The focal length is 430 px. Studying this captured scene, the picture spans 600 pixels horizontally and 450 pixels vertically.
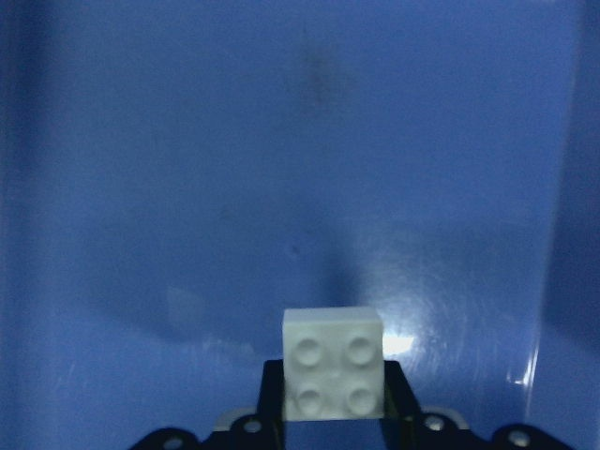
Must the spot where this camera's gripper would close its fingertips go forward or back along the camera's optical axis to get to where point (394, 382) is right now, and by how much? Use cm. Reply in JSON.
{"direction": "back", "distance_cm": 2.9}

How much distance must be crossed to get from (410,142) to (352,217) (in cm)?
3.8

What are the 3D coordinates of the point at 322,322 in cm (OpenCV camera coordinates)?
(0.6, 3.0, 13.4)

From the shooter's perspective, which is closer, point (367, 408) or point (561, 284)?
point (367, 408)

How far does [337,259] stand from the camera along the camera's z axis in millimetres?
175

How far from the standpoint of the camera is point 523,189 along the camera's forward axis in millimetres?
182

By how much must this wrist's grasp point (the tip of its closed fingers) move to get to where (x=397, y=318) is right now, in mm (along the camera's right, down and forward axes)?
(27, -19, 20)

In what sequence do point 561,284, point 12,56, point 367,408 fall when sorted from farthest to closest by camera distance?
point 561,284 > point 12,56 > point 367,408

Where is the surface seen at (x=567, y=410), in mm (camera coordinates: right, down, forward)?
(108, 75, 177)

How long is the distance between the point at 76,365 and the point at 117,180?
73mm

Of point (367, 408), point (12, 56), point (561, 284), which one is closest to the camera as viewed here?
point (367, 408)

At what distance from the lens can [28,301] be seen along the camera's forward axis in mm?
162

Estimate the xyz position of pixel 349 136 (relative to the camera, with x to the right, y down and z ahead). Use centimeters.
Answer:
(1.8, -3.6, 17.1)

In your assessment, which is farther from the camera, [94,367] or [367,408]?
[94,367]

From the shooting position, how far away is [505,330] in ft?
0.615

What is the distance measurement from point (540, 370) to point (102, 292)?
18.4 cm

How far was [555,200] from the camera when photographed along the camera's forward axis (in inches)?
7.24

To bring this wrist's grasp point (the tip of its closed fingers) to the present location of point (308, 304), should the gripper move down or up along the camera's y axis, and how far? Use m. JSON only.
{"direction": "up", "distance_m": 0.026}

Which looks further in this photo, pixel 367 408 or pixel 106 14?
pixel 106 14

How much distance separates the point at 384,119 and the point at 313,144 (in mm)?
30

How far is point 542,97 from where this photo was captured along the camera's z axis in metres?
0.179

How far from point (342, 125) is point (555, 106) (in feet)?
0.297

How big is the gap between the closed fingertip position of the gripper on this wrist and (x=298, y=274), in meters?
0.043

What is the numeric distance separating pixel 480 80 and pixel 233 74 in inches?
3.88

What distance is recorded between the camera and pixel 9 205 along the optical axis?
0.517 feet

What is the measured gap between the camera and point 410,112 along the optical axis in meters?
0.173

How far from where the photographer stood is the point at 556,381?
18.2cm
